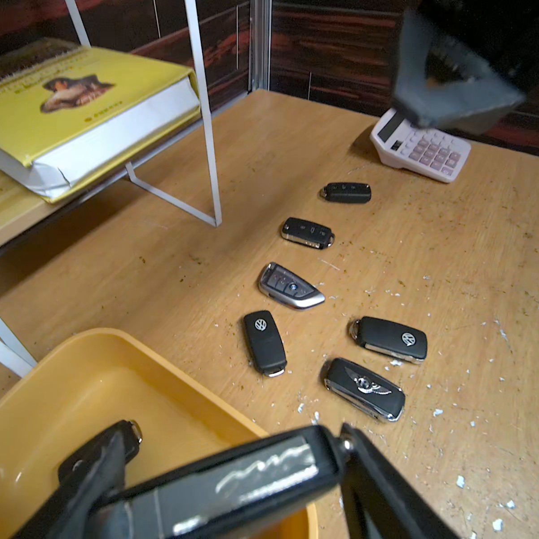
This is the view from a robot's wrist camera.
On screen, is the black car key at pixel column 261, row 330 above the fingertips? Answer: Yes.
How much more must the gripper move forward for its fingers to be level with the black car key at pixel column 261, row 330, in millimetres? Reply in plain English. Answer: Looking down the gripper's axis, the fingertips are behind the black car key at pixel column 261, row 330 by 197 mm.
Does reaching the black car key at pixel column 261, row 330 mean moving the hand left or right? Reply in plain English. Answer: To grasp the black car key at pixel column 261, row 330, the jaws have to slide right.
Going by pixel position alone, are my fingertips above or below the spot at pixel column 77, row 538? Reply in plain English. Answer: The fingertips appear above the spot at pixel column 77, row 538 in the picture.
